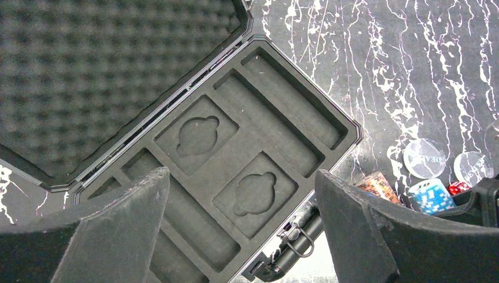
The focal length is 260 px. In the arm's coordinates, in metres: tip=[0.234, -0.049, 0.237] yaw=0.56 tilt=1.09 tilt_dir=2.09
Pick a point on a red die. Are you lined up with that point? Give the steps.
Red die: at (456, 185)
Spot straight below the gripper: (229, 186)
Offset right in the picture ≈ 0.350 m
Offset up in the picture ≈ 0.006 m
Picture right, in the arm's axes = (cos(yaw), sin(yaw)) = (cos(0.56), sin(0.56)) = (0.847, 0.531)
Picture up, in the arm's axes = (-sin(yaw), cos(yaw)) = (-0.531, 0.847)
Move = offset right · picture right + offset up · picture up = 0.350 · (0.847, 0.531) + 0.006 · (-0.531, 0.847) = (0.293, 0.191) m
New position = tip + move = (0.234, -0.049) + (0.293, 0.191) = (0.527, 0.142) m
Distance to move = √(0.293² + 0.191²) = 0.350 m
Lined up (within 0.02 m)? 0.350 ≥ 0.02, so no
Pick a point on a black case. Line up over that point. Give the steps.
Black case: at (245, 128)
Spot straight below the gripper: (229, 186)
Offset right in the picture ≈ 0.018 m
Offset up in the picture ≈ 0.075 m
Picture right, in the arm's axes = (cos(yaw), sin(yaw)) = (cos(0.56), sin(0.56)) = (0.847, 0.531)
Picture up, in the arm's axes = (-sin(yaw), cos(yaw)) = (-0.531, 0.847)
Move = offset right · picture right + offset up · picture up = 0.018 · (0.847, 0.531) + 0.075 · (-0.531, 0.847) = (-0.025, 0.073) m
New position = tip + move = (0.234, -0.049) + (-0.025, 0.073) = (0.209, 0.024) m
Distance to move = √((-0.025)² + 0.073²) = 0.077 m
Lined up before the move (within 0.02 m)? 0.077 ≥ 0.02, so no
